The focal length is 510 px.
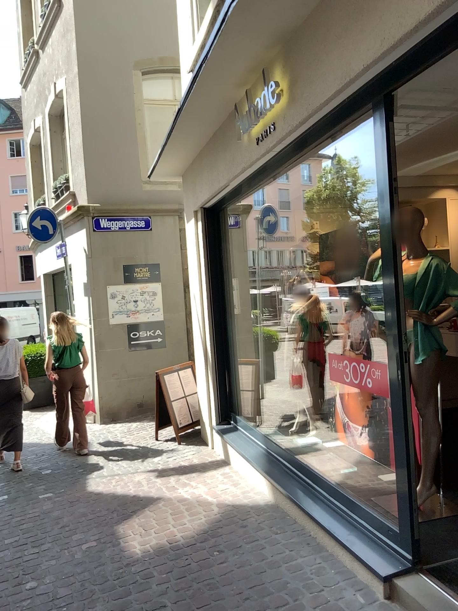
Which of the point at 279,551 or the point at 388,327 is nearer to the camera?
the point at 388,327

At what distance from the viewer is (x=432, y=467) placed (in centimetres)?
299

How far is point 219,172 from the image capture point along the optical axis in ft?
14.2

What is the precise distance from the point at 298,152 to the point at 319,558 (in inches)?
92.0

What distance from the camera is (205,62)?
2994mm

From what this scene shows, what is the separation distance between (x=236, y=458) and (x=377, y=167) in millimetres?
3058

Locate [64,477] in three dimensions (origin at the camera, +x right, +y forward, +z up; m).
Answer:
(-1.58, 4.85, -1.65)

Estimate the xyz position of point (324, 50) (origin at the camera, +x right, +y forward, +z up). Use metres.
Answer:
(0.45, 2.41, 1.20)

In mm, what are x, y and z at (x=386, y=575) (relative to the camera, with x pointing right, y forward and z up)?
(715, 2328, -1240)

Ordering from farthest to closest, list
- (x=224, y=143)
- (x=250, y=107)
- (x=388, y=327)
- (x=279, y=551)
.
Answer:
(x=224, y=143) > (x=250, y=107) > (x=279, y=551) > (x=388, y=327)

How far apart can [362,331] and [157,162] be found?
8.42 feet

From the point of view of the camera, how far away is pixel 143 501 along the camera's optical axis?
3.96 m

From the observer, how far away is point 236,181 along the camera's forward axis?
3895 millimetres

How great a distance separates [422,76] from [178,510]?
311 cm

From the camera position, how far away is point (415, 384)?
2.93 m

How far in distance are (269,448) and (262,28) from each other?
9.88 feet

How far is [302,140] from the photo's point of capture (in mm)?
2959

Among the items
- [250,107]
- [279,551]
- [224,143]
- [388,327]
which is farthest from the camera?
[224,143]

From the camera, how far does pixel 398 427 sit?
2365mm

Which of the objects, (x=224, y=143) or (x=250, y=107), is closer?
(x=250, y=107)

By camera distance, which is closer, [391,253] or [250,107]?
[391,253]

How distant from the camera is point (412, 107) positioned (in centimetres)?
264

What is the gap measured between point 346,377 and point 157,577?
150cm
